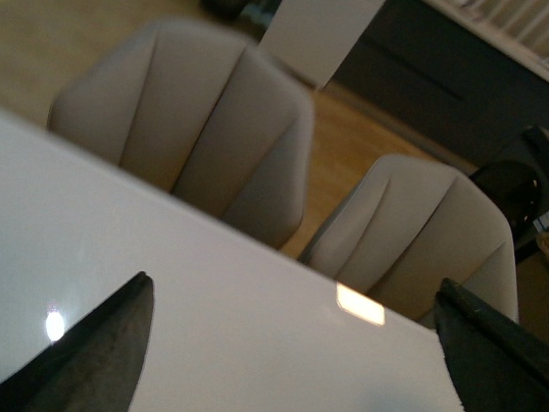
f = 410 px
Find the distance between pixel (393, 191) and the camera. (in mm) Estimated at 786 mm.
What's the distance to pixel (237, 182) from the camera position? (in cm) Maybe 79.2 cm.
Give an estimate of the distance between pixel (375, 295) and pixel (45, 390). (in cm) My estimate is 90.1 cm.
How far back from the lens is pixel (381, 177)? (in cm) The depth is 77.8 cm.
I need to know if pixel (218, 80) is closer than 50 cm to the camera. no
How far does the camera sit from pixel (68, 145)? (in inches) That's 25.9 in.
